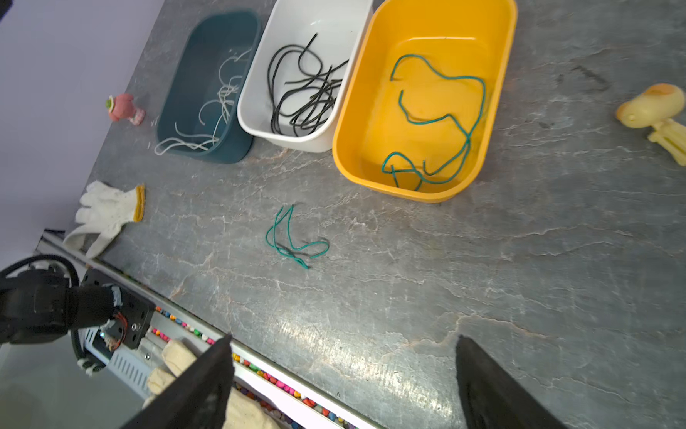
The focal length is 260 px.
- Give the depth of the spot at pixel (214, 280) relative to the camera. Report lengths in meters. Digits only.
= 0.410
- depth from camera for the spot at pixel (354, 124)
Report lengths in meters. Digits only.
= 0.333
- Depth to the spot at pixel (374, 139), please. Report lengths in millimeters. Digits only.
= 357
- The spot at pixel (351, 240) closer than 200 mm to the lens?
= No
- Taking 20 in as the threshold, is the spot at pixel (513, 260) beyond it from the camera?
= No
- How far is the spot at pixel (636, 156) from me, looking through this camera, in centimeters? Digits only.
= 26.0
